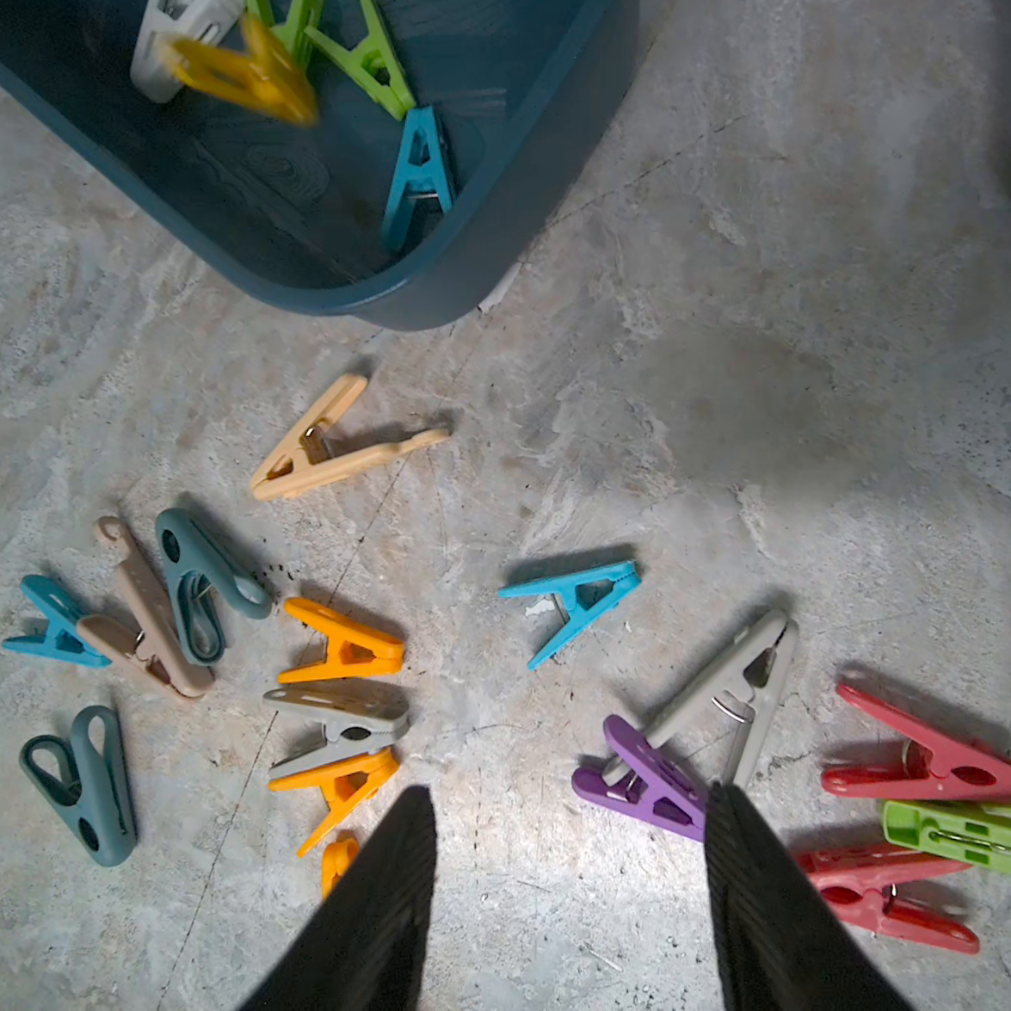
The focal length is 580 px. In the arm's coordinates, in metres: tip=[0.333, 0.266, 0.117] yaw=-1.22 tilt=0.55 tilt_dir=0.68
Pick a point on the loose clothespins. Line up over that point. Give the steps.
Loose clothespins: pixel (572, 604)
Where the gripper would land: (615, 662)
Offset right in the image ≈ -0.013 m
Offset up in the image ≈ 0.020 m
Image right, in the arm's axes = (cos(yaw), sin(yaw)) = (cos(-1.22), sin(-1.22)) = (0.344, -0.939)
Image up, in the arm's axes = (-sin(yaw), cos(yaw)) = (0.939, 0.344)
Move = offset right × image right + offset up × image up = -0.013 × (0.344, -0.939) + 0.020 × (0.939, 0.344) = (0.014, 0.019) m
Target = tip + move = (0.333, 0.266) + (0.014, 0.019) = (0.347, 0.285) m
Length of the move = √(0.014² + 0.019²) = 0.024 m
Lined up already (within 0.02 m)? 0.024 ≥ 0.02, so no
